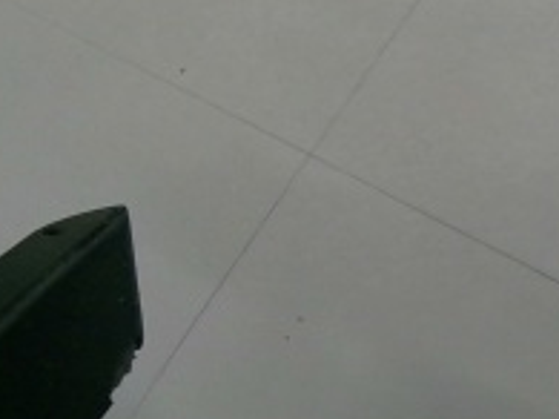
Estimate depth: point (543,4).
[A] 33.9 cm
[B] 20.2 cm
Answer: B
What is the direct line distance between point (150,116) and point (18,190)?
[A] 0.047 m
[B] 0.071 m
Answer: A
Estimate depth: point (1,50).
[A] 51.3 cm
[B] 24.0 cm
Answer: B
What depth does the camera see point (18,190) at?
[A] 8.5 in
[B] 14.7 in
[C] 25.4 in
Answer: A
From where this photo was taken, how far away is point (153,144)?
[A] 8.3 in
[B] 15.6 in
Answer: A
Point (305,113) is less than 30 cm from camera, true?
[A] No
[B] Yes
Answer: B
